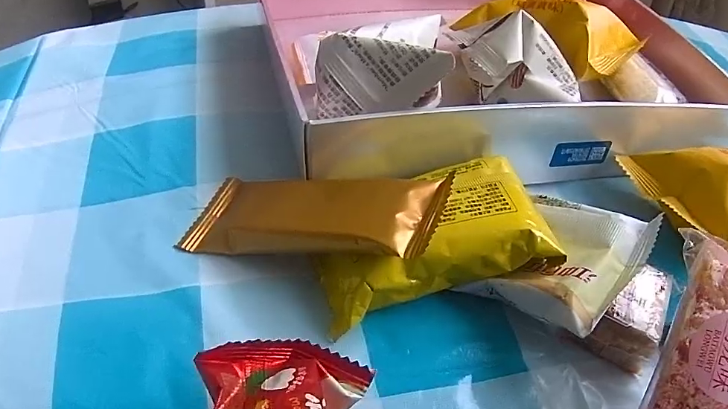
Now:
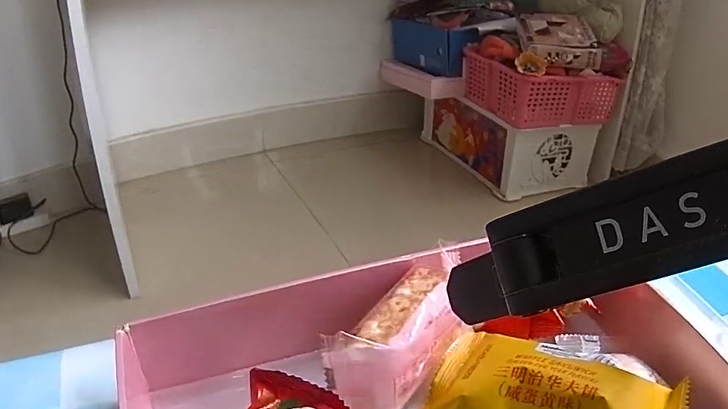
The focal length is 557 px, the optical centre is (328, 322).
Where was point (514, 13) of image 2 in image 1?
out of view
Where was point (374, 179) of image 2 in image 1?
hidden
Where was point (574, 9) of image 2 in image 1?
out of view
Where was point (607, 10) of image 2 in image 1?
out of view
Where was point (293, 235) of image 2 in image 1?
hidden
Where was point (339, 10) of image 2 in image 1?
out of view
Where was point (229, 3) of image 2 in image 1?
out of view
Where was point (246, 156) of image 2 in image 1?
out of view
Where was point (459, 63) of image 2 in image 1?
out of view
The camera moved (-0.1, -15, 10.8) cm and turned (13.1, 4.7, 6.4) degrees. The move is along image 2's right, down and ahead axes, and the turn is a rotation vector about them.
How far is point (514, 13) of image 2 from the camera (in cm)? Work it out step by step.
Same point in image 1: out of view, so can't triangulate
Estimated depth ≈ 91.4 cm
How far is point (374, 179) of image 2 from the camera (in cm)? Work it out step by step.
Same point in image 1: hidden, so can't triangulate
Estimated depth ≈ 109.0 cm
